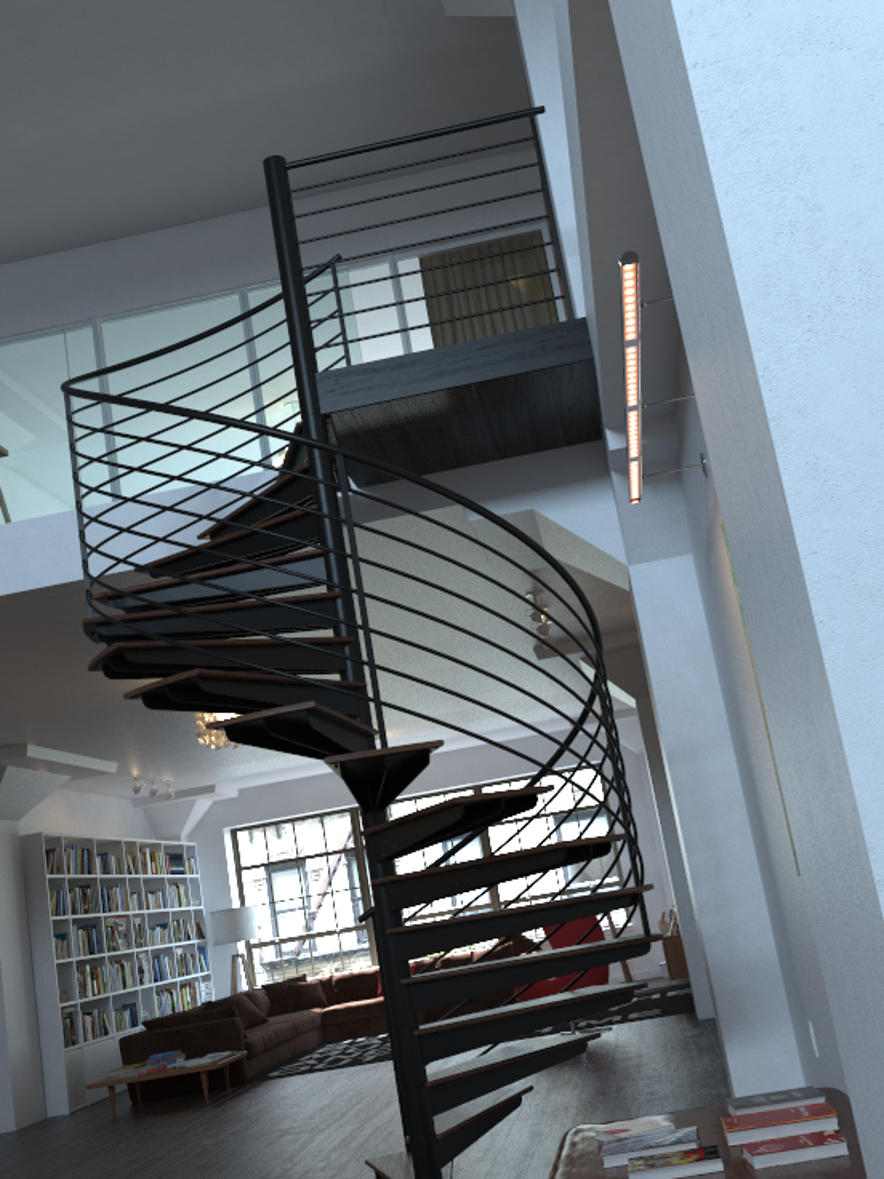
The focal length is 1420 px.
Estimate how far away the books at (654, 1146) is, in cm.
367.8
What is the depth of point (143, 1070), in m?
11.646
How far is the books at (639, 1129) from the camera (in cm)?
399.1
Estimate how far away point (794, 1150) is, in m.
3.347
